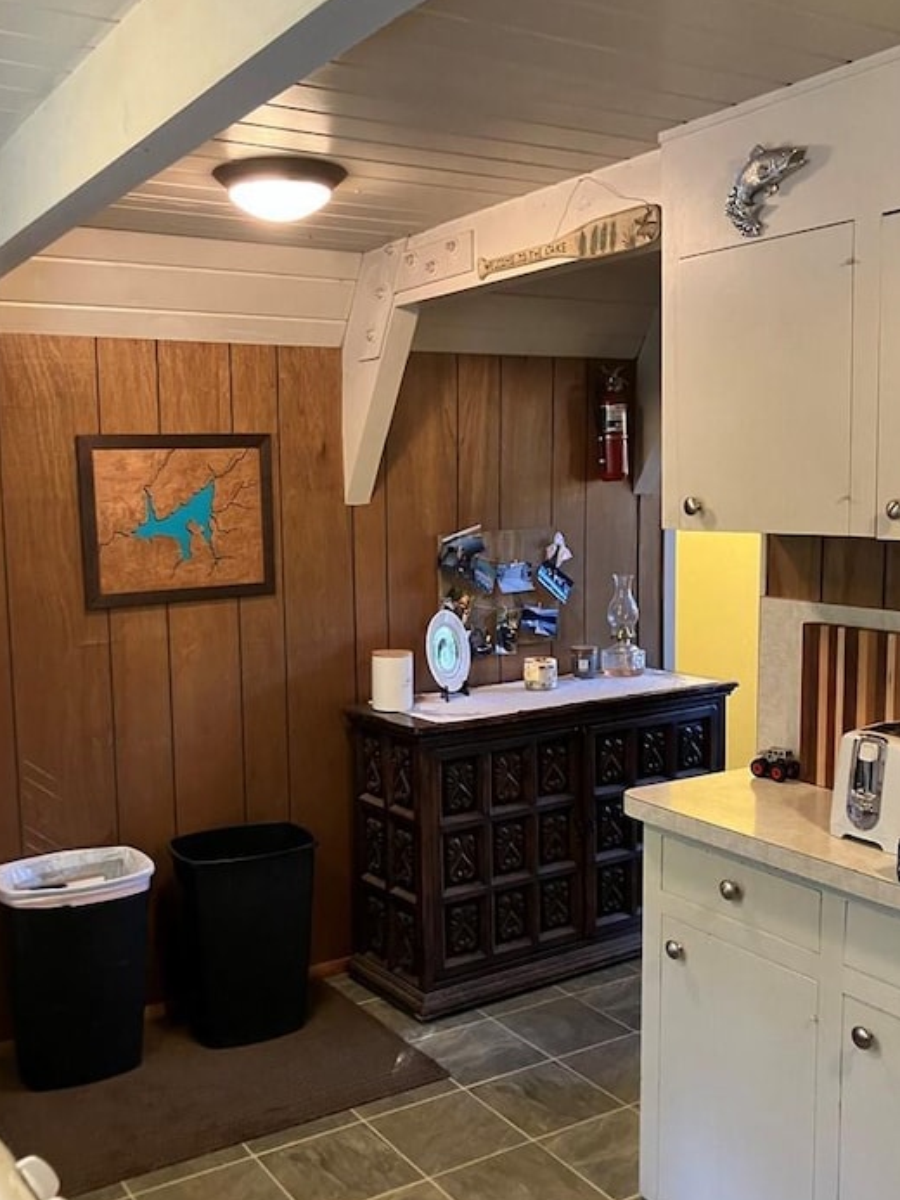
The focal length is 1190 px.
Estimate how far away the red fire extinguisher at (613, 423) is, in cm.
413.3
